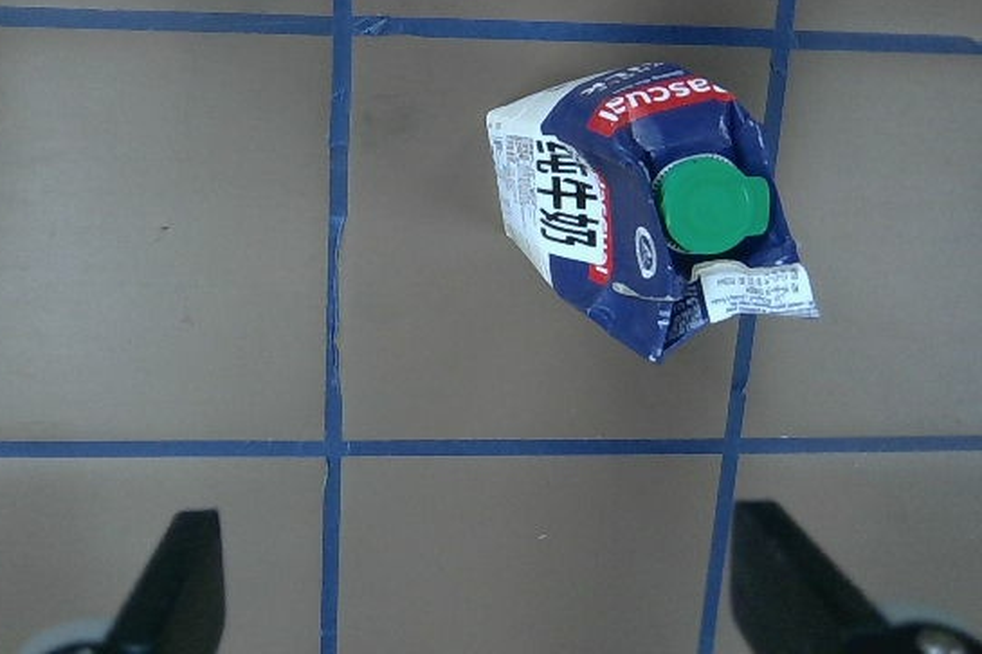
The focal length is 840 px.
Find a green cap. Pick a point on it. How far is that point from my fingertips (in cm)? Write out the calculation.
Where the fingertips would meet: at (471, 525), depth ≈ 16.0 cm
Green cap: at (716, 204), depth ≈ 26.6 cm
Ahead = object depth - fingertip depth = 26.6 - 16.0 = 10.6 cm
Right of the fingertips ≈ 8.6 cm
Down from the fingertips ≈ -6.4 cm
Distance = sqrt(ahead^2 + right^2 + down^2) = sqrt(10.6^2 + 8.6^2 + (-6.4)^2) = 15.1 cm
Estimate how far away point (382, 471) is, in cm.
48.4
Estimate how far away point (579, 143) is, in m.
0.30
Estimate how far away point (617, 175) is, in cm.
28.5
